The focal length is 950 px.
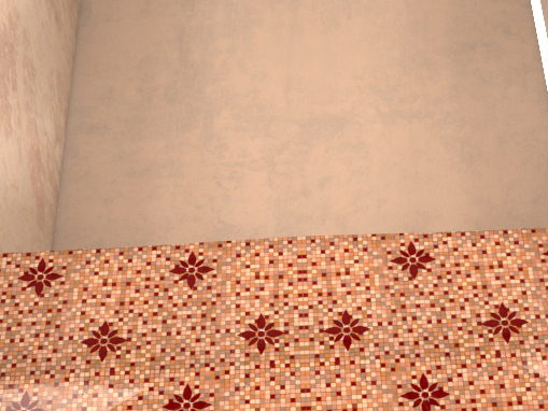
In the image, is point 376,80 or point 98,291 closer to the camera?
point 98,291

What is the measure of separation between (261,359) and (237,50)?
5178mm

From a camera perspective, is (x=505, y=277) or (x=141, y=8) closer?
(x=505, y=277)

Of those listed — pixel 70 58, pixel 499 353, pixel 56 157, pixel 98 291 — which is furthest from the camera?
pixel 70 58

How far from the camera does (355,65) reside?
26.2ft

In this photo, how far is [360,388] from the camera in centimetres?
324

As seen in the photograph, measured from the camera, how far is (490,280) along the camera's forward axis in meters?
3.44

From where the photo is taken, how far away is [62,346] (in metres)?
3.43

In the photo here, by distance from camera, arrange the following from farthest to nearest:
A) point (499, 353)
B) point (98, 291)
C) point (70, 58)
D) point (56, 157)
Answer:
point (70, 58)
point (56, 157)
point (98, 291)
point (499, 353)

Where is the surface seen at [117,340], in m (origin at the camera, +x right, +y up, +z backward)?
(-0.56, -0.49, -3.42)

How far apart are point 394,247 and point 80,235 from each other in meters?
4.18

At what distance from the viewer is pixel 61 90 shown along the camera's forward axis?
778 cm

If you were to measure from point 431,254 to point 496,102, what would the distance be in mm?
4424

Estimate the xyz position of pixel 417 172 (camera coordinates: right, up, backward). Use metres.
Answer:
(1.11, 0.25, -7.34)

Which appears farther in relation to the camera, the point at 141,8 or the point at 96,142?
the point at 141,8

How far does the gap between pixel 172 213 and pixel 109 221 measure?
48cm

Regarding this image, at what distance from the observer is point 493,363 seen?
326cm

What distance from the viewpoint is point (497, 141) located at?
7442 mm

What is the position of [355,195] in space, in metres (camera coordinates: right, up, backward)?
(0.63, 0.08, -7.27)

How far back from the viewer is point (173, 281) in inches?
139

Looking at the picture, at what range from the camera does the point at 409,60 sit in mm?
7957

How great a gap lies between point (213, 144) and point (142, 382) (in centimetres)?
445

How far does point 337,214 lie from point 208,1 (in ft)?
8.16
